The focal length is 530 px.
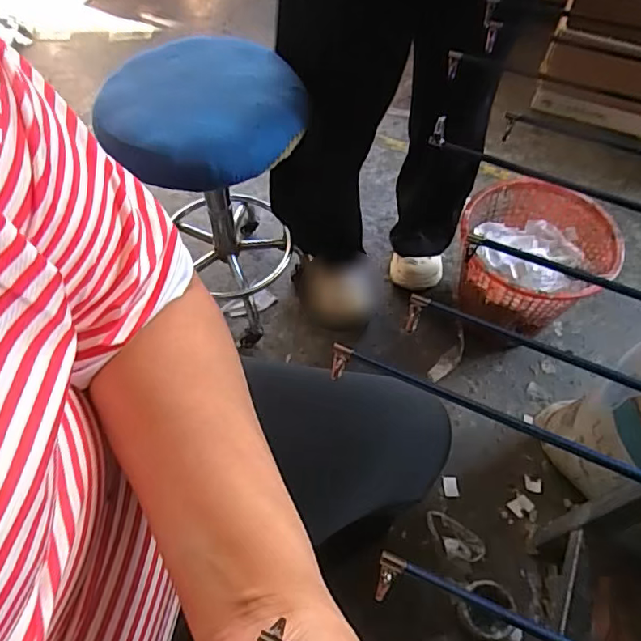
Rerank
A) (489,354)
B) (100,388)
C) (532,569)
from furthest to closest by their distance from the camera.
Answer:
(489,354)
(532,569)
(100,388)

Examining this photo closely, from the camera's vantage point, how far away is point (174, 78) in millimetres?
810

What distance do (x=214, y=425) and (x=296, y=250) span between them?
2.966ft

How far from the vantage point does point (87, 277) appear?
24.0 centimetres

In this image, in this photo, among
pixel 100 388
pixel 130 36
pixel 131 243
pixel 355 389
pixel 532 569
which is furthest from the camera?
pixel 130 36

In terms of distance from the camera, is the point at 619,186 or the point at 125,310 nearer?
the point at 125,310

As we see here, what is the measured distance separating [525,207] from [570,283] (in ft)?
0.682

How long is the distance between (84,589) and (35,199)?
21.0 centimetres

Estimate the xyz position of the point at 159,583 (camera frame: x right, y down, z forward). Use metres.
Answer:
(-0.098, 0.160, 0.318)

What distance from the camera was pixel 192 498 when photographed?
0.819 feet

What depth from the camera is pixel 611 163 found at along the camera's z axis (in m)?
1.381

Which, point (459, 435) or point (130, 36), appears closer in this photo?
point (459, 435)

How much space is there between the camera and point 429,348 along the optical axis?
3.723 ft

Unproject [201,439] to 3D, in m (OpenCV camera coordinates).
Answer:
(-0.060, 0.059, 0.261)

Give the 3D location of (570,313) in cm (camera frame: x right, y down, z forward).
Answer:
(55.4, -1.5, 118.8)

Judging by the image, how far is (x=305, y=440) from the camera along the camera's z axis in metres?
0.536

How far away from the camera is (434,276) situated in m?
1.191

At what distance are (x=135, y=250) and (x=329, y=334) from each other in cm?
89.9

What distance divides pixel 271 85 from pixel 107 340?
650 millimetres

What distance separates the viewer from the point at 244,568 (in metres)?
0.231

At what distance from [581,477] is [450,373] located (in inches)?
12.02

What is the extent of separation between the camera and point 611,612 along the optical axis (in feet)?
2.632

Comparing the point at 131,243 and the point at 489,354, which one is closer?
the point at 131,243
